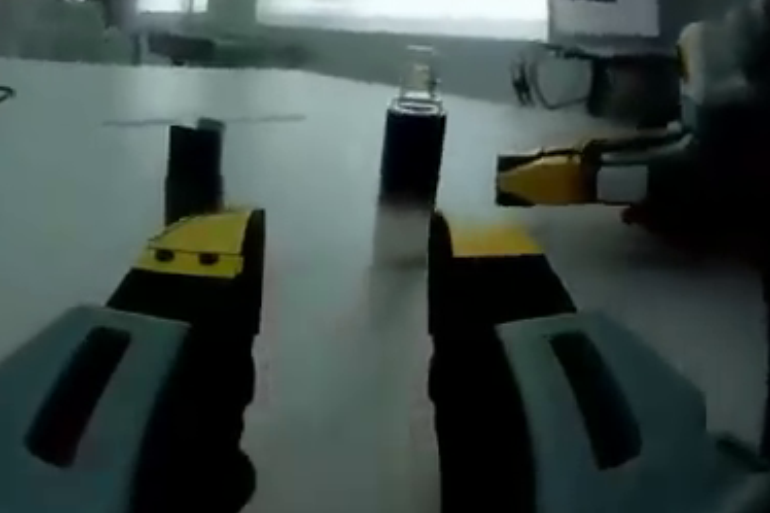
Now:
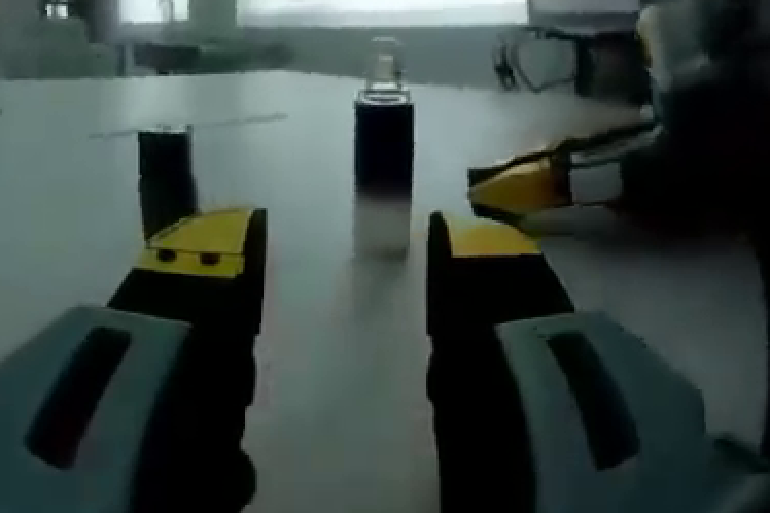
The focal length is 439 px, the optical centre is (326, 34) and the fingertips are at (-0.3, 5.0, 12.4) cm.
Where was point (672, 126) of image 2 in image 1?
[702, 138]
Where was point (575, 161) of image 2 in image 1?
[605, 159]
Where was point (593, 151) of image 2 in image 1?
[624, 152]
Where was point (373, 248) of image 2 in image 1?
[391, 257]
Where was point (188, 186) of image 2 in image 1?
[216, 185]
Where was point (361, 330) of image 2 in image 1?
[377, 340]
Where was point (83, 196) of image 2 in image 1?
[96, 185]
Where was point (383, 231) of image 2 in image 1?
[402, 240]
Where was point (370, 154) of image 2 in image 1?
[396, 163]
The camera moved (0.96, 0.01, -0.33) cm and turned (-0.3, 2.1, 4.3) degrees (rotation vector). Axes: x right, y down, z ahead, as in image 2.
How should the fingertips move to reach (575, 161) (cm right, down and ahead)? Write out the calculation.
Match in image 1: (605, 159)
Lens distortion: too large to triangulate
Depth ~ 20.4 cm
Right of the camera ~ 13.5 cm
Down from the camera ~ 6.9 cm
From the fingertips = (right, down, depth) - fingertips = (13.5, 6.9, 20.4) - (-0.3, 5.0, 12.4) = (13.8, 1.9, 8.0) cm
Between the fingers? no
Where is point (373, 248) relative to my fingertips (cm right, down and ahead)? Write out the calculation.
Match in image 1: (391, 257)
Lens distortion: too large to triangulate
Depth ~ 21.8 cm
Right of the camera ~ 2.5 cm
Down from the camera ~ 11.6 cm
From the fingertips = (right, down, depth) - fingertips = (2.5, 11.6, 21.8) - (-0.3, 5.0, 12.4) = (2.8, 6.6, 9.4) cm
Between the fingers? no
